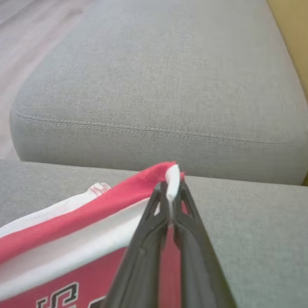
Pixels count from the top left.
From the lens, the surface at (106, 119) is about 34.7 centimetres away.
From the lens, the surface at (152, 75) is about 37.3 centimetres away.
The distance from the camera to the surface at (270, 124) comes out to 31.6 centimetres.
